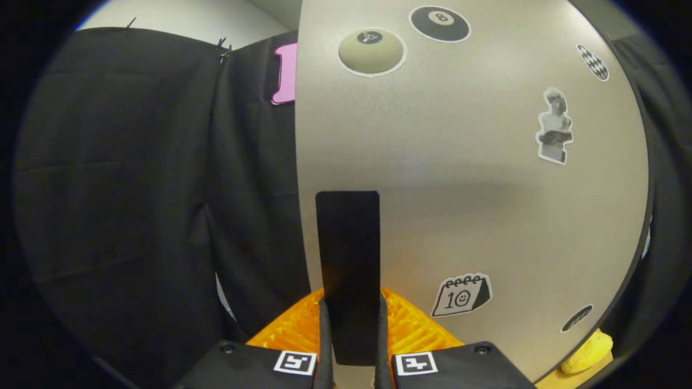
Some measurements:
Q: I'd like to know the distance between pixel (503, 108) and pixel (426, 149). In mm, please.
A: Estimated: 67 millimeters.
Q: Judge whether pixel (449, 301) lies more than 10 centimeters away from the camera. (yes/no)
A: yes
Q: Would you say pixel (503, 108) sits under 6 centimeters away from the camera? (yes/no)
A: no
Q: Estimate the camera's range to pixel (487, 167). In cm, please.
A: Looks like 12.3 centimeters.
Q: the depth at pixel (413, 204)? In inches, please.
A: It's 5.2 inches away.
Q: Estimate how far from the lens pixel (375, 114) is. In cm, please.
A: The camera is 12.9 centimeters from pixel (375, 114).
